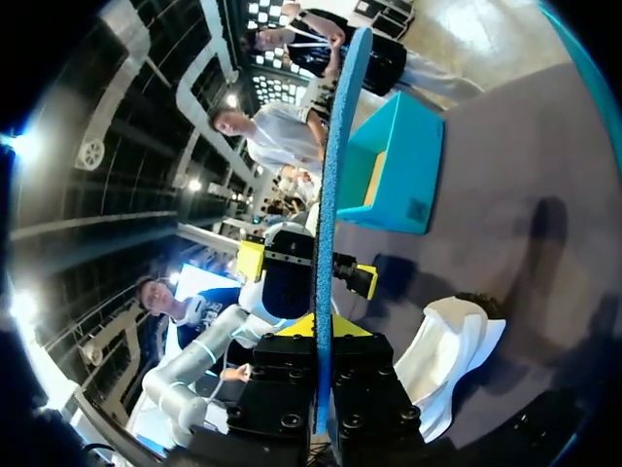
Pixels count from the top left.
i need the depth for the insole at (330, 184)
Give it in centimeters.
About 7.4 cm
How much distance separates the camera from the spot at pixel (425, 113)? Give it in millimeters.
About 369 mm
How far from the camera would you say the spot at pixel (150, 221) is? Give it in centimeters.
About 403.2 cm
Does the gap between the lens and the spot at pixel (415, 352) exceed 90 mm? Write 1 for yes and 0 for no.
1
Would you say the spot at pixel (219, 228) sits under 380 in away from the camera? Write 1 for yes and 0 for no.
1
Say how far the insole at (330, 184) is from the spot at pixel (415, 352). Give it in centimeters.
About 25.2 cm
